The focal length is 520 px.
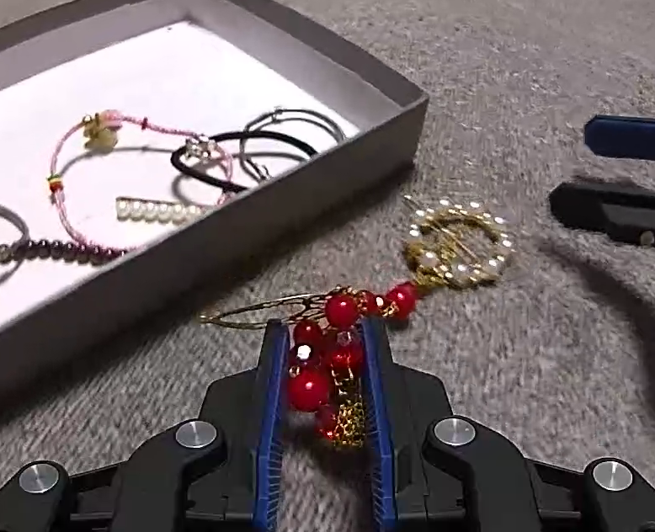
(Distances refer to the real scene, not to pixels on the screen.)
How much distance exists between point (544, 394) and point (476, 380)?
0.022 metres

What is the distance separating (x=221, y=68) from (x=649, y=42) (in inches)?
13.59

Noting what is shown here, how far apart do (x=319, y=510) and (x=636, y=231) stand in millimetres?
126

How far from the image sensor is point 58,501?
0.065 m

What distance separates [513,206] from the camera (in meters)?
0.200

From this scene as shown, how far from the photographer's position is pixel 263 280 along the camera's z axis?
0.555 ft

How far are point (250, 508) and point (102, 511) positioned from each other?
0.079ft

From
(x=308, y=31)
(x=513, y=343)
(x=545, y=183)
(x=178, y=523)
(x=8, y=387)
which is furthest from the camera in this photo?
(x=308, y=31)

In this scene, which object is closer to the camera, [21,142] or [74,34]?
[21,142]

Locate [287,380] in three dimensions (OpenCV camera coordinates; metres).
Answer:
(-0.009, 0.025, 0.110)

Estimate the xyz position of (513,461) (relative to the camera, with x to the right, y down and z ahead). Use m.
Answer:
(0.029, 0.031, 0.074)

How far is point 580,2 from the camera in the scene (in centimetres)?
39.1

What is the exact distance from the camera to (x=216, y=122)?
228 millimetres

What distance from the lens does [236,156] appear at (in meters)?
0.211

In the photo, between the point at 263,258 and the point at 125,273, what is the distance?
0.179ft

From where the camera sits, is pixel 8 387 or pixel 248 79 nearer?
pixel 8 387

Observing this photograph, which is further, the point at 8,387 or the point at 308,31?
the point at 308,31

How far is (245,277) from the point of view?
0.170m

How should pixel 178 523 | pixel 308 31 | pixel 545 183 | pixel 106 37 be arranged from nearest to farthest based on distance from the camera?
pixel 178 523 < pixel 545 183 < pixel 308 31 < pixel 106 37

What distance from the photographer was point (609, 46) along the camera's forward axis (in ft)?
1.055

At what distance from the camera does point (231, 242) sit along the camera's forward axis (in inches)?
6.26

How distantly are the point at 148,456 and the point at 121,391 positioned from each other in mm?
69

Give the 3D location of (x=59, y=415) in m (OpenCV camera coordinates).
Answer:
(-0.076, 0.044, 0.130)
